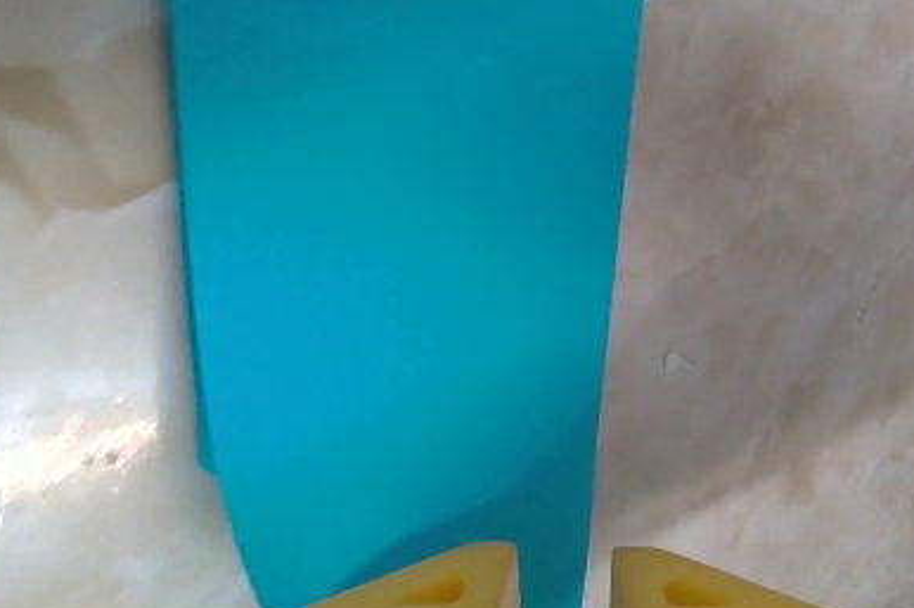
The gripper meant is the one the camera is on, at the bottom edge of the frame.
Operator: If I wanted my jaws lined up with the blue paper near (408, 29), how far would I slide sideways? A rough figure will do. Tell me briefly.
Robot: Approximately 3 centimeters left.
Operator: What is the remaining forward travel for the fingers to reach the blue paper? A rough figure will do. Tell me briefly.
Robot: It's 9 centimeters.
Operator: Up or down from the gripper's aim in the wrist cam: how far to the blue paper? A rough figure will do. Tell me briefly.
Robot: 4 centimeters up in the wrist view.
